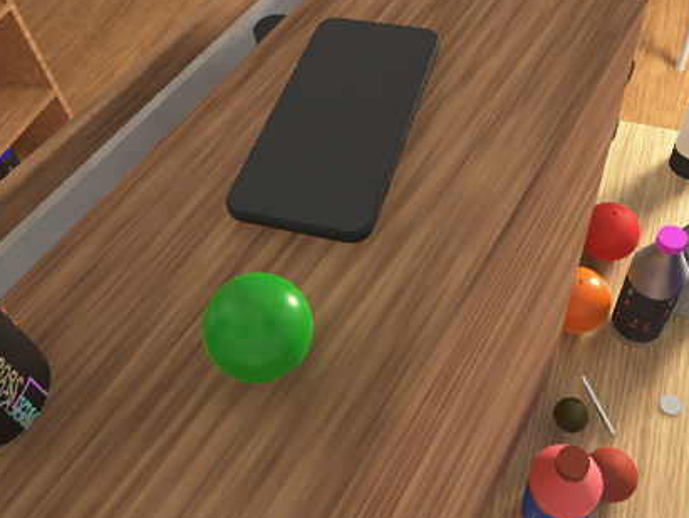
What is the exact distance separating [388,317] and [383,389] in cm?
3.5

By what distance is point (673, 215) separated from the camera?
40.07 inches

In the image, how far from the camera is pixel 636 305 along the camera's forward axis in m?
0.845

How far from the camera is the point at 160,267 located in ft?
1.176

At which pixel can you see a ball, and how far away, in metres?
[570, 414], 0.832 metres

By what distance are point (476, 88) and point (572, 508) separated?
0.461 metres

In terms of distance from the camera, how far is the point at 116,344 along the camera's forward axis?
0.336 metres

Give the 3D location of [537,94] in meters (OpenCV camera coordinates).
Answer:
(0.107, -0.092, 0.401)

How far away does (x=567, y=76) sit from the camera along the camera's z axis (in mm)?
407

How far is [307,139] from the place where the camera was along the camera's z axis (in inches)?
15.23

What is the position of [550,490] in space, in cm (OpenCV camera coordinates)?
(19.4, 21.6, 70.3)

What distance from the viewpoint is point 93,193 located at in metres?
0.462

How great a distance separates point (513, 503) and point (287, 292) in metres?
0.619

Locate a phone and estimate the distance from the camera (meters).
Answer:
(337,131), 0.388 meters

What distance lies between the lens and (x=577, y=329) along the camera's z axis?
0.892 metres
